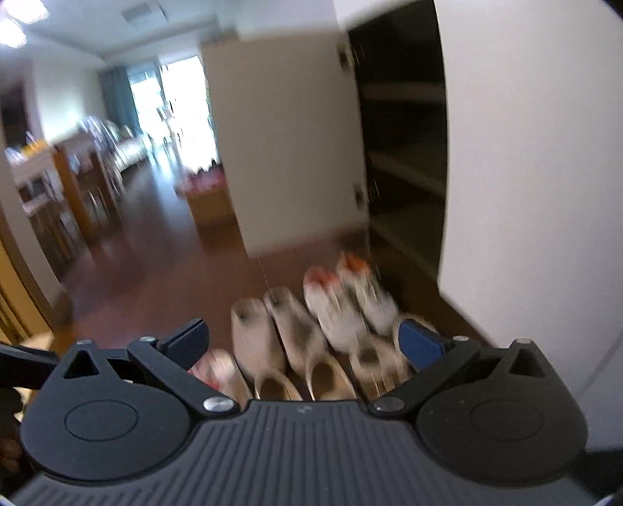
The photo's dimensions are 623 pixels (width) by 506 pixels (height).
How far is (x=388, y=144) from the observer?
2.258 feet

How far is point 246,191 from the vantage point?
767 mm

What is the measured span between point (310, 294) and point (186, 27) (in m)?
5.11

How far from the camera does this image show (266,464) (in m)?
0.04

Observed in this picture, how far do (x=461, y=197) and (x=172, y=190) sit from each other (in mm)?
2243

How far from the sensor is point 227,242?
1214 mm

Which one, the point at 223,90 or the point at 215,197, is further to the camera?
the point at 215,197

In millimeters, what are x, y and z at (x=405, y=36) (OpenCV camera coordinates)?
(204, -437, 449)

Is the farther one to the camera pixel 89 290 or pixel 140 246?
pixel 140 246

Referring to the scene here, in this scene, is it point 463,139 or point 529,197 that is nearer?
point 529,197

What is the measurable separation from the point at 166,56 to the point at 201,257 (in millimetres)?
4634

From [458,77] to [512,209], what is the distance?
226 millimetres

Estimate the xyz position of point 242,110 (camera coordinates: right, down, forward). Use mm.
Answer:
(-156, -354, 663)

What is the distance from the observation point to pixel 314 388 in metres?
0.50

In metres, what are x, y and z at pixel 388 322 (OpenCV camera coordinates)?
(0.192, 0.164, 0.639)

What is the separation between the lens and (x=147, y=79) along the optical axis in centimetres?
399.0

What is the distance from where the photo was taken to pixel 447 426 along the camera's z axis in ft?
0.15

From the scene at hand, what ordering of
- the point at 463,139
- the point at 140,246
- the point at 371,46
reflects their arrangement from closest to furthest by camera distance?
the point at 463,139
the point at 371,46
the point at 140,246

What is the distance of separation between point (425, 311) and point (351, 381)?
307 mm

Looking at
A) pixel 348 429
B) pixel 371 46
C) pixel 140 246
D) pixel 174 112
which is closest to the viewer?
pixel 348 429

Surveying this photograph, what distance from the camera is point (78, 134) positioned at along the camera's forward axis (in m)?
1.50

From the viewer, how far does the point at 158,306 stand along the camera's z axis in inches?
34.54

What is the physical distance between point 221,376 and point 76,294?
37.93 inches
